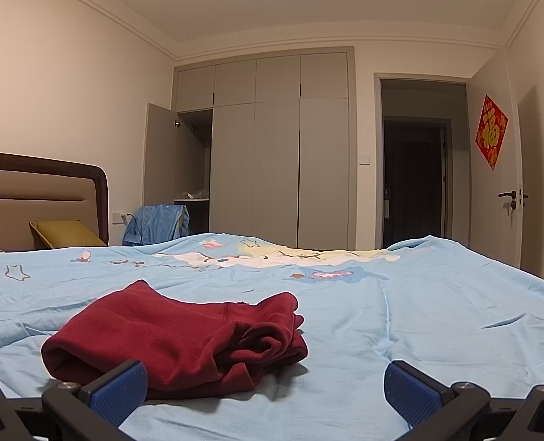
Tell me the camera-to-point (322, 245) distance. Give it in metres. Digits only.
3.08
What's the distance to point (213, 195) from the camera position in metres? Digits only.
3.33
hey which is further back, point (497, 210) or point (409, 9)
point (409, 9)
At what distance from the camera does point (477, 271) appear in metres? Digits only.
0.88
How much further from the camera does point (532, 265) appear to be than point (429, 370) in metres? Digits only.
1.89
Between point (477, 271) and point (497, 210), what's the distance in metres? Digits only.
1.72
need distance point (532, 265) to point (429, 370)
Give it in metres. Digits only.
2.57
